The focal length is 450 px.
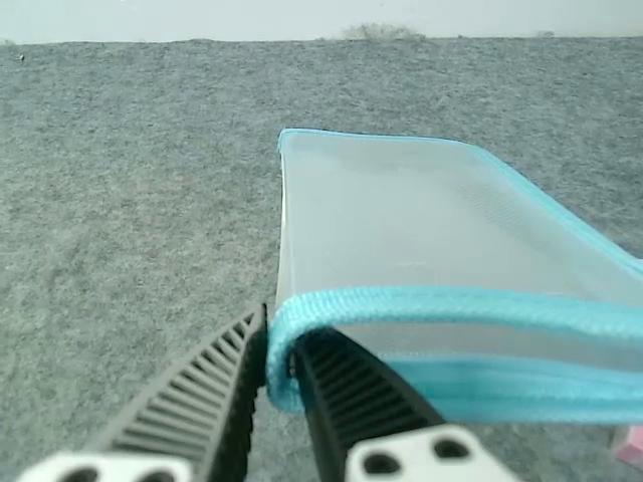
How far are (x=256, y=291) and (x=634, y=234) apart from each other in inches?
7.67

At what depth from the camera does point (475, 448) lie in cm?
7.4

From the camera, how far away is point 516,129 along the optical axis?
0.287 meters

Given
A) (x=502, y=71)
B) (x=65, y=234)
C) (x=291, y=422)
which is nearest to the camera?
(x=291, y=422)

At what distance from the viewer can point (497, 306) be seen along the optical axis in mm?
116

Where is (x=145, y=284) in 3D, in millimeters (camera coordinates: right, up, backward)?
(-86, -19, -224)

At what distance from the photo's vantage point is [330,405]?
0.088 meters

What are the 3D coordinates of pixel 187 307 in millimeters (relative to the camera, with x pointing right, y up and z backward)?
(-63, -30, -216)

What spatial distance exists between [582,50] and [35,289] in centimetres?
39.2

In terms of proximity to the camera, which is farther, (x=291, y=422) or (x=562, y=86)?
(x=562, y=86)

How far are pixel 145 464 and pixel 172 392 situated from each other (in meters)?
0.018

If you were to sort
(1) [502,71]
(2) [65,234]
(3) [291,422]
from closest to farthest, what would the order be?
(3) [291,422]
(2) [65,234]
(1) [502,71]

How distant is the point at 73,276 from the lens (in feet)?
0.749

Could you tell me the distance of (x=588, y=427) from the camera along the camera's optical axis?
177 millimetres

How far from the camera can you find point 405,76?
33.1 cm

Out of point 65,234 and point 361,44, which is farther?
point 361,44

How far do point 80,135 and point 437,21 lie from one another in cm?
28.9

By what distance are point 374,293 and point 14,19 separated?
1.414 ft

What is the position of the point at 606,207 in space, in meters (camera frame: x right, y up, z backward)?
(0.154, 0.021, -0.246)

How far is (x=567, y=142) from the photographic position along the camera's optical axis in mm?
278

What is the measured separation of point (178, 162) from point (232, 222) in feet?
0.206

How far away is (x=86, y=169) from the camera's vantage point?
0.275m
